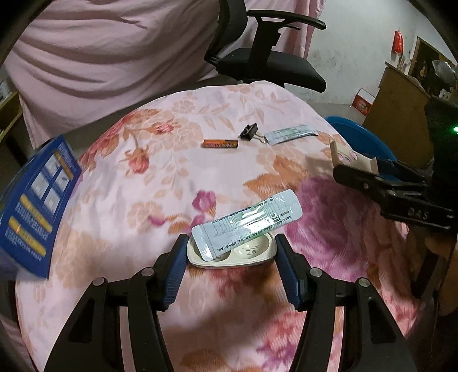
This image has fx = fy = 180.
Can the hand, opened 1 cm, get around the white packet at (215, 238)? Answer yes or no.
no
depth of the blue bin at (363, 141)
In cm, please. Digits only.
39.8
Distance of the white packet at (215, 238) from the lens? In cm, please. Digits only.
10.5
Straight-line distance, the white packet at (215, 238) to the blue bin at (363, 141)? In cm, please. Digits only.
53.4
